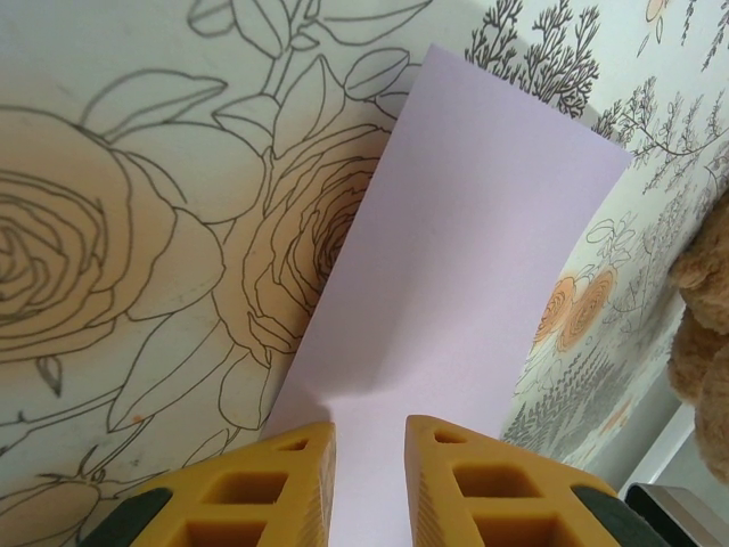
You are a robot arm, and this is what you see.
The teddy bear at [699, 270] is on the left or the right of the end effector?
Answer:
right
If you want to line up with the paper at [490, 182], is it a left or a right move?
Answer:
right
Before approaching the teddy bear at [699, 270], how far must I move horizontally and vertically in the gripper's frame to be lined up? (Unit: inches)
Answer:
right by 7.2; down by 1.2
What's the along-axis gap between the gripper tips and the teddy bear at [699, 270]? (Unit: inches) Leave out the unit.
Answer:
6.0
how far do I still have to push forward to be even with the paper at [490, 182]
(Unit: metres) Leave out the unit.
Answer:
0.014
